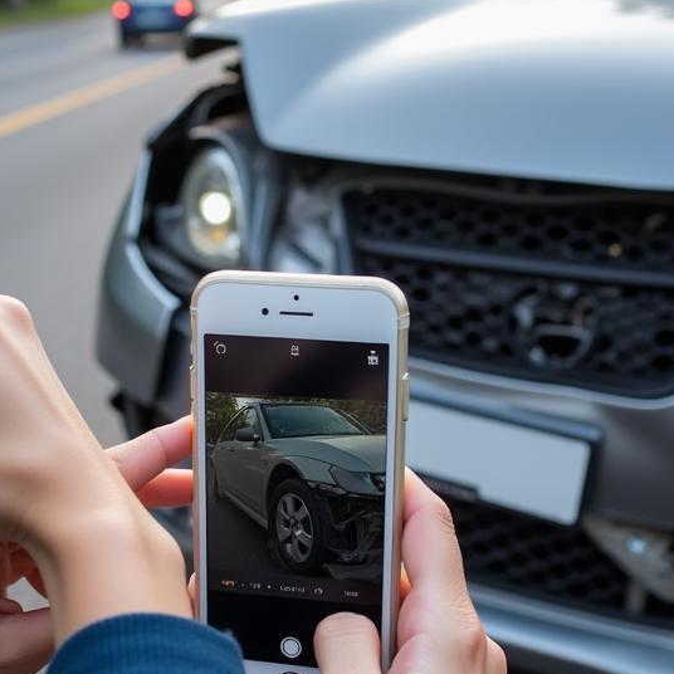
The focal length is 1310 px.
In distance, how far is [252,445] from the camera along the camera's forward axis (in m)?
1.16

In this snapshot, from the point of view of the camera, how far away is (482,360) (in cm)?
216

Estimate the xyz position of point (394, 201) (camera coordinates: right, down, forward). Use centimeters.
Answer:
(10, -24, 232)

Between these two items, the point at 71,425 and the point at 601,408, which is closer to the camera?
the point at 71,425

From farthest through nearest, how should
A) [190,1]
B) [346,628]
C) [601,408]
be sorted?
[190,1] → [601,408] → [346,628]

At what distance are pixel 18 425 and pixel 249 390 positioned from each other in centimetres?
36

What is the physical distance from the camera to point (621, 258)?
6.96ft

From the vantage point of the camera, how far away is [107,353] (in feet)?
8.34

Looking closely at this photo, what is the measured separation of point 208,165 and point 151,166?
0.16 m

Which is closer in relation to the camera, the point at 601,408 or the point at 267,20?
the point at 601,408

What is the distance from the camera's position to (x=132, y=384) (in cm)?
243

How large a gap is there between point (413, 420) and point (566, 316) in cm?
30

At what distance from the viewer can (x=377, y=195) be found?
7.64 ft

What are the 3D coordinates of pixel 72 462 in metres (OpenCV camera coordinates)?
(-0.16, 0.08, 0.81)

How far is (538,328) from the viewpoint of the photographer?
7.10ft

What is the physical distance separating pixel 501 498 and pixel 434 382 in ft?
0.72

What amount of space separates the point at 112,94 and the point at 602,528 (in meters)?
12.7

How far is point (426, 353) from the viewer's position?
2185 millimetres

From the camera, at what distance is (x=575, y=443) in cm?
198

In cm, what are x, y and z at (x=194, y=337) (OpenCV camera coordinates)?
(-13, 0, 115)

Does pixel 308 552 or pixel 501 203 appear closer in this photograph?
pixel 308 552

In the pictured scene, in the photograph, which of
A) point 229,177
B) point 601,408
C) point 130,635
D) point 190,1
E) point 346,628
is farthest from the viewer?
point 190,1

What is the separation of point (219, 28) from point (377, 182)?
24.2 inches
